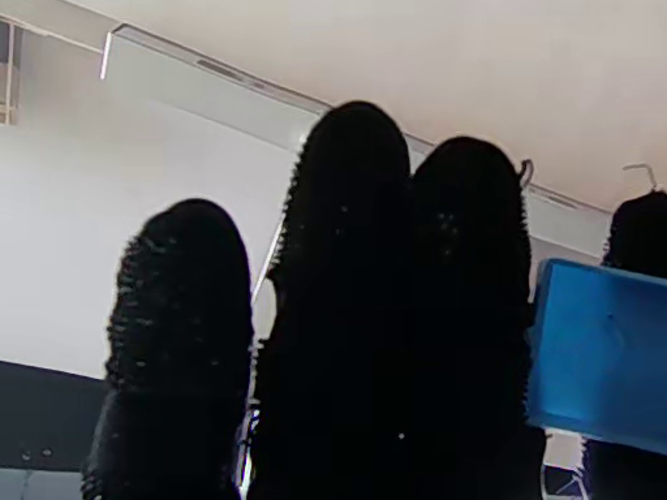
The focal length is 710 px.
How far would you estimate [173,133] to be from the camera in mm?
725

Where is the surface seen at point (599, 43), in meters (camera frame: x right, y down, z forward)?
(0.244, -0.190, 0.624)

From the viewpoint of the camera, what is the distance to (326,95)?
700 mm

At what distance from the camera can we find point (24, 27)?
656 mm

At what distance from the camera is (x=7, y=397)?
2263 mm

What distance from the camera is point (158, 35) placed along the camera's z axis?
0.68 meters

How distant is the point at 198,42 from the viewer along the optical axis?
2.232ft

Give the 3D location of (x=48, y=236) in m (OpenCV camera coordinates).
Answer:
(-0.292, -0.013, 0.829)

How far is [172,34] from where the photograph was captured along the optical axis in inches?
26.75

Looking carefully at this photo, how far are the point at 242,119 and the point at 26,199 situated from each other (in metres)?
0.25

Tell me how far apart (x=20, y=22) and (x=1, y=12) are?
0.047ft

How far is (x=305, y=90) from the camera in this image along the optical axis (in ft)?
2.29

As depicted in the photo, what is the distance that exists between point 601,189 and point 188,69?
42.5 centimetres

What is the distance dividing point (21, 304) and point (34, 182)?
0.20 m

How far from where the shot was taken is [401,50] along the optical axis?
2.162 ft

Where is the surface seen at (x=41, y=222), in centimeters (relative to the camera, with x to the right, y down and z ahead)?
(-29.6, -2.8, 81.7)
